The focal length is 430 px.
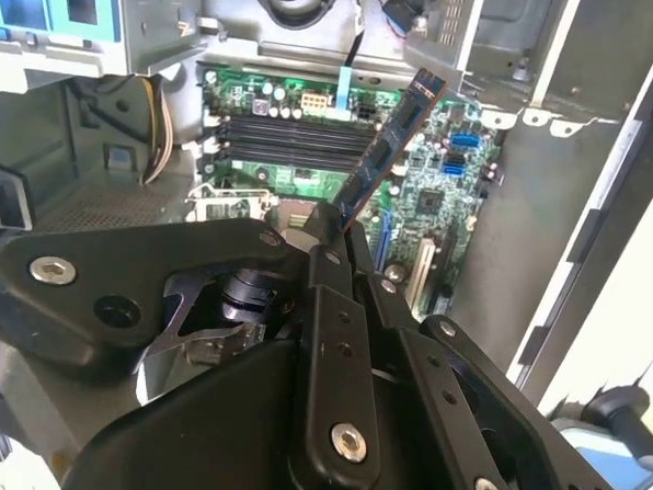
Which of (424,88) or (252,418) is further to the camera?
(424,88)

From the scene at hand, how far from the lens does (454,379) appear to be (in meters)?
0.088

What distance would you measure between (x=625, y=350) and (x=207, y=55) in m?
0.538

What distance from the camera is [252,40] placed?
1.069 feet

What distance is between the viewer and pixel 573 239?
9.15 inches

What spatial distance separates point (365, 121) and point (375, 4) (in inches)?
3.26

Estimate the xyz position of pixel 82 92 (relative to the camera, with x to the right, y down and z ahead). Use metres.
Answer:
(-0.191, -0.119, 0.333)

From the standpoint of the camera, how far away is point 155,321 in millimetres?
71

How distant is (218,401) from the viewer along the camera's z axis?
0.067m

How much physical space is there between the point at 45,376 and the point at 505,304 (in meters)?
0.331

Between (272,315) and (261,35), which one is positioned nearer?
(272,315)

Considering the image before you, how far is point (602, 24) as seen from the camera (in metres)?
0.258

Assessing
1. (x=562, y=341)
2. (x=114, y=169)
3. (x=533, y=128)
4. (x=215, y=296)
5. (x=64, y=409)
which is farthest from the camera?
(x=114, y=169)

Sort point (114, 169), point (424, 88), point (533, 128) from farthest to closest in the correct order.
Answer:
point (114, 169) → point (533, 128) → point (424, 88)

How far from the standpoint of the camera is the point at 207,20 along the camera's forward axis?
30.0 cm

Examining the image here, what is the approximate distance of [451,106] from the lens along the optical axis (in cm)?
34.2

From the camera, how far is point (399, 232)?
1.302 feet

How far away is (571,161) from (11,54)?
0.997ft

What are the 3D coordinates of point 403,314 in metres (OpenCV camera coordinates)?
(0.020, 0.018, 0.113)

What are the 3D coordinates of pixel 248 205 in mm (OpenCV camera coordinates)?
(-68, -34, 375)

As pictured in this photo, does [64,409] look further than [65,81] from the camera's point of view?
No

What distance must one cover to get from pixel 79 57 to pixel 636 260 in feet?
1.638

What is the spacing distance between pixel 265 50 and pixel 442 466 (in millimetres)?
327
